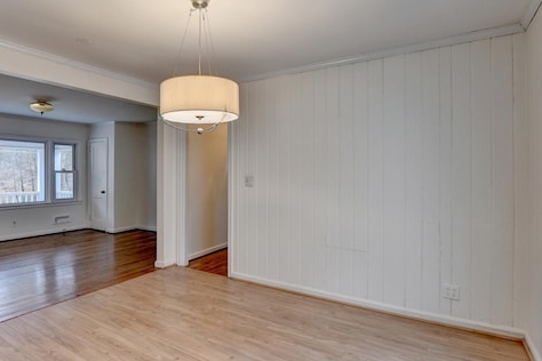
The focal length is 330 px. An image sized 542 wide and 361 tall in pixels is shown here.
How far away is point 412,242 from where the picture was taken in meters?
3.15

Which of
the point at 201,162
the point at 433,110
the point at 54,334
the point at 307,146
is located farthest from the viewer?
the point at 201,162

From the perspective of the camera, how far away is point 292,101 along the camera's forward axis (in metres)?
3.66

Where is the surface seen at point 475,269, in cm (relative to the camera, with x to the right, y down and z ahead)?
(166, 72, 293)

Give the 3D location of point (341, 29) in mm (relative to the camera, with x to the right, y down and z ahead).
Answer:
(546, -1206, 2654)

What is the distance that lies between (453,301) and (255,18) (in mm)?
2832

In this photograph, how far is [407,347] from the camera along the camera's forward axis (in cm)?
264

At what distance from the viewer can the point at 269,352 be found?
2458mm

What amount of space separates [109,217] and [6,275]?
301 centimetres

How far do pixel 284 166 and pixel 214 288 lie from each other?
5.19 feet

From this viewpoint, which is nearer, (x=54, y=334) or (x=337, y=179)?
(x=54, y=334)

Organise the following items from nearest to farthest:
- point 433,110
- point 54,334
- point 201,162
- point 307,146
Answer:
point 54,334 → point 433,110 → point 307,146 → point 201,162

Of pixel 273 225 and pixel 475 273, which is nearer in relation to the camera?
pixel 475 273

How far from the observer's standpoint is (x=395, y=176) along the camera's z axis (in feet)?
10.5

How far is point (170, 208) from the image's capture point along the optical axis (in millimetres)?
4501

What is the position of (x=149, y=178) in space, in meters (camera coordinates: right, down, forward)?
(-2.82, -0.04, 7.36)

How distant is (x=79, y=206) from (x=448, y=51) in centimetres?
730

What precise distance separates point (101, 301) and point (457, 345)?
124 inches

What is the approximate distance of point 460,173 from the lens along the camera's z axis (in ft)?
9.66

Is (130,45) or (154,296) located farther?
(154,296)

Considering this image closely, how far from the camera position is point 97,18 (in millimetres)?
2278

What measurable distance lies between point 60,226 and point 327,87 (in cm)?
633

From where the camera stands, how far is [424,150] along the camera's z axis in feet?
10.0
